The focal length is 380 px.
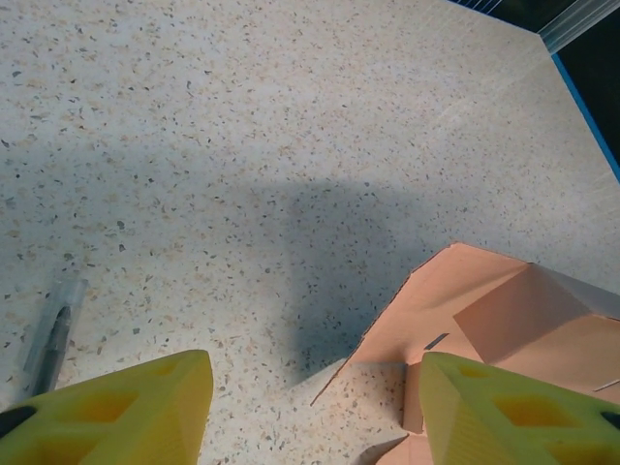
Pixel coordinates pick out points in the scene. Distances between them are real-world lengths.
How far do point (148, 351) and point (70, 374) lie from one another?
3.1 cm

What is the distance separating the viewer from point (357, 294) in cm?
24.1

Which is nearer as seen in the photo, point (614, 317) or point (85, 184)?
point (614, 317)

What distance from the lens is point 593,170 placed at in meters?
0.52

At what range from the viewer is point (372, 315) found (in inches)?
9.48

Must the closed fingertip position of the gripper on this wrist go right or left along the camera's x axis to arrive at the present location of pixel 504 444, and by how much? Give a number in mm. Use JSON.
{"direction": "right", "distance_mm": 27}

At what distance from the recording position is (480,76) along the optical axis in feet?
1.48

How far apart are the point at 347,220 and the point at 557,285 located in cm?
13.1

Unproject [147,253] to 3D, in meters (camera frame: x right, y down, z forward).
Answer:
(-0.080, 0.011, 0.186)

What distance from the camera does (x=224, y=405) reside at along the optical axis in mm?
178

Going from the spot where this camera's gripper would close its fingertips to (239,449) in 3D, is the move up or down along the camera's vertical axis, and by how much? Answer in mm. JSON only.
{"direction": "down", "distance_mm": 67}

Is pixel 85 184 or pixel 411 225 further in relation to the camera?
pixel 411 225

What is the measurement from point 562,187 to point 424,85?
0.22 m

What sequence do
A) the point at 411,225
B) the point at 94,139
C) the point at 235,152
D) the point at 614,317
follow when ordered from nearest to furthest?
the point at 614,317
the point at 94,139
the point at 235,152
the point at 411,225

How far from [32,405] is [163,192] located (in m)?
0.15

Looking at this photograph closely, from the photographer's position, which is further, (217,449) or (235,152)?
(235,152)

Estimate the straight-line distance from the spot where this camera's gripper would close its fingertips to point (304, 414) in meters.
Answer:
0.12

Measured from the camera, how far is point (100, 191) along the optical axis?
0.18 m

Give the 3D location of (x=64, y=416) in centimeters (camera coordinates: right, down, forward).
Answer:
(-4.1, 3.1, 6.2)

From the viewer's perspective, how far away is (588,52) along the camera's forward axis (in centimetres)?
62.5

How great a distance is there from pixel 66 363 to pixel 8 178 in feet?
0.28

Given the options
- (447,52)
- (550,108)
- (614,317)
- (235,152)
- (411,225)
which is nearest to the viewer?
(614,317)

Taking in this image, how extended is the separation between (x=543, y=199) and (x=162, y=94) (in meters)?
0.40

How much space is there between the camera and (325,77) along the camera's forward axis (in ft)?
1.00

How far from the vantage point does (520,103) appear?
48.1 cm

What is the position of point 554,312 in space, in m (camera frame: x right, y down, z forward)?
(0.102, 0.034, 0.156)

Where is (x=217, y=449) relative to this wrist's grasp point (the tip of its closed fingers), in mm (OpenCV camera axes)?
(-43, 65, 77)
